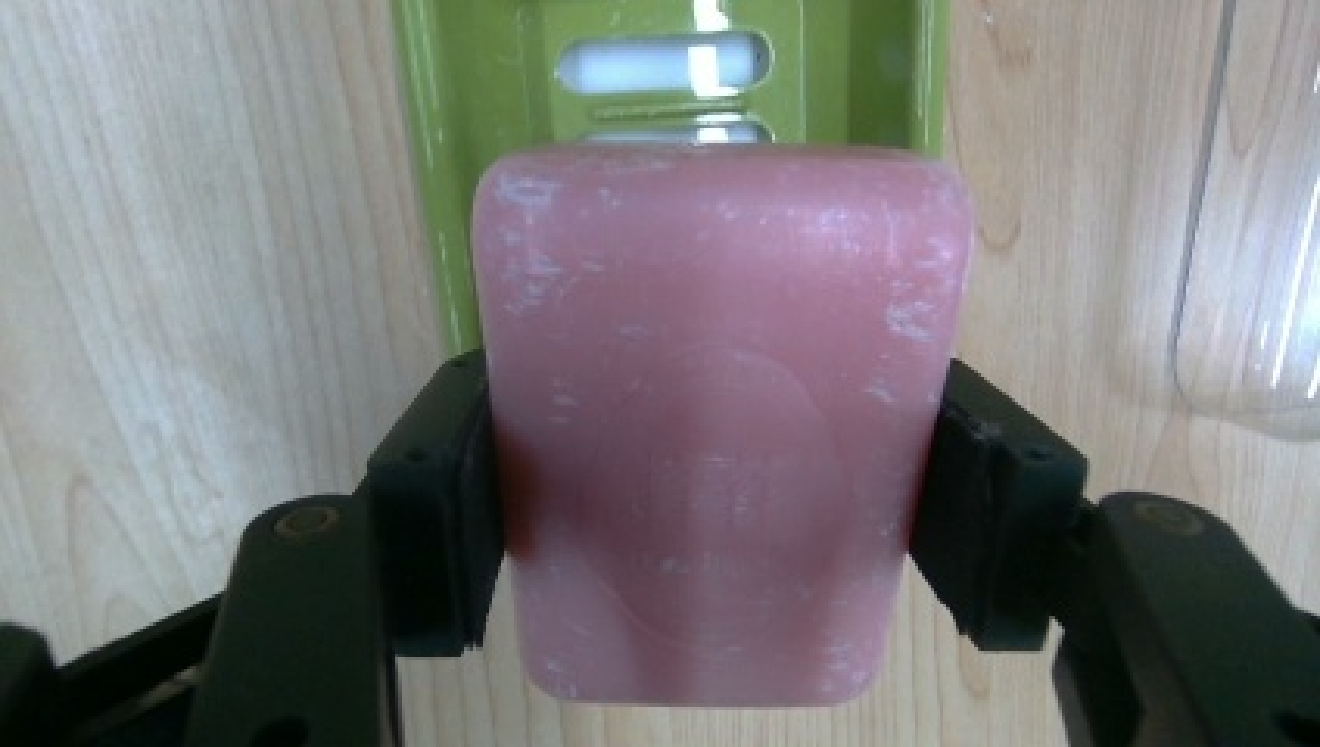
(1) Looking at the picture, what's the actual width of the pink soap bar at (720, 284)?
A) 4 centimeters
B) 3 centimeters
Solution: A) 4 centimeters
(2) Find the depth of the green soap dish at (702, 70).
A) 13 centimeters
B) 8 centimeters
Solution: A) 13 centimeters
